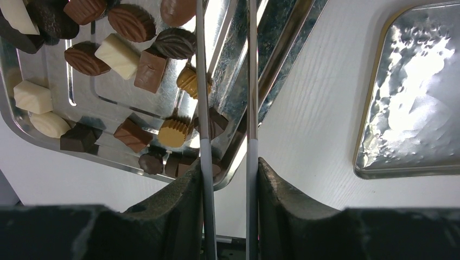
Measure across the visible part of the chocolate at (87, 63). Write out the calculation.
Physical span: about 3.0 cm
Endpoints: (76, 44), (94, 75)
Span in the image = sqrt((94 - 76)^2 + (75 - 44)^2) = 36 px
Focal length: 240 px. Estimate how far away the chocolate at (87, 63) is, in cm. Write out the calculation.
Distance = focal length * physical span / span in the image = 240 * 3.0 / 36 = 20.0 cm
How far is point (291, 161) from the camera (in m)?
0.278
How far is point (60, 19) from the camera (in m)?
0.184
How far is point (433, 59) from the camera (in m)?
0.200
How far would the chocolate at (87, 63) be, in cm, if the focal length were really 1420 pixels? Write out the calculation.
Distance = focal length * physical span / span in the image = 1420 * 3.0 / 36 = 118.3 cm
